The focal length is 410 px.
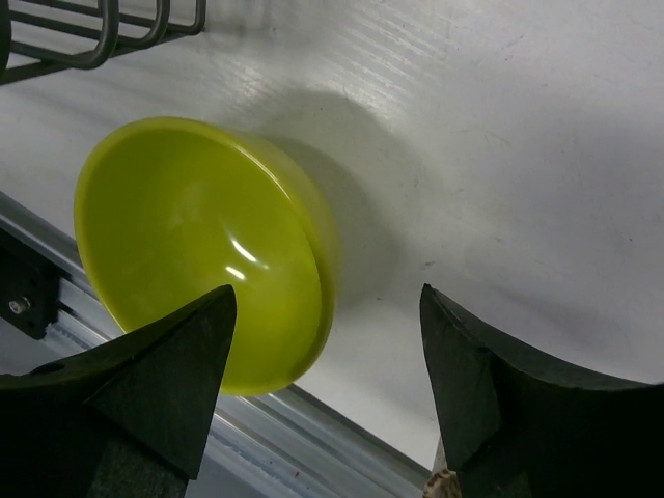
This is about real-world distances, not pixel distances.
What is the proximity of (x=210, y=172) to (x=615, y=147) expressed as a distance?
15.3 cm

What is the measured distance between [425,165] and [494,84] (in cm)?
3.8

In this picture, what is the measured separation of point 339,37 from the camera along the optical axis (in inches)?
6.20

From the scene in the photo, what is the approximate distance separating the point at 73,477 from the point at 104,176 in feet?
0.392

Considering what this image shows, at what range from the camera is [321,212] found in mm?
143

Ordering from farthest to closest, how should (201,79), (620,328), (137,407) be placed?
(201,79) > (620,328) > (137,407)

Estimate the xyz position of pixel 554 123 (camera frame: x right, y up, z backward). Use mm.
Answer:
(76, 44, -144)

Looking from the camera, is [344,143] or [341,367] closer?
[344,143]

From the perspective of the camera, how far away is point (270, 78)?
0.173m

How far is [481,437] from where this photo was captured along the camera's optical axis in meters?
0.081

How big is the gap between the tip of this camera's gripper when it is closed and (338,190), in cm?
5.5

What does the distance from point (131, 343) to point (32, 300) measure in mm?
250

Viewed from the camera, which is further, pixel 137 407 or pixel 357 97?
pixel 357 97

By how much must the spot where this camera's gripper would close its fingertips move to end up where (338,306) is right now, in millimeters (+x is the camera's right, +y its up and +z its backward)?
(5, -12, -57)

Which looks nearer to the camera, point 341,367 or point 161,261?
point 161,261

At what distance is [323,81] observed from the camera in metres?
0.166

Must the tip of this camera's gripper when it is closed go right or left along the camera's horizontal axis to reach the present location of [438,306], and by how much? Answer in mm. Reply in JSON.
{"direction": "right", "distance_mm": 34}

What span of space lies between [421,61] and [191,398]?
0.449 feet

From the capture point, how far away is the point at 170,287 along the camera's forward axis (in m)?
0.191

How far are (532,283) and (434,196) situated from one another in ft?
0.180

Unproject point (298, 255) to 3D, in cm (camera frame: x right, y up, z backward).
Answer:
(-1.9, -0.4, -18.6)

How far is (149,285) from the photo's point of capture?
18.6cm

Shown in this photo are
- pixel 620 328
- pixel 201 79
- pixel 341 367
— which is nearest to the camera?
pixel 620 328

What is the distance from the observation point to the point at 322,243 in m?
0.131

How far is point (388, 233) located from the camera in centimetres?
18.2

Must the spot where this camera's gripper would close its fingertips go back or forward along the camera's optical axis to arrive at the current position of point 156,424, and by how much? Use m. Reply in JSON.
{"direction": "back", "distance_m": 0.063}

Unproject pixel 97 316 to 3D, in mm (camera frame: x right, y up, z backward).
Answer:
(-166, -48, -275)
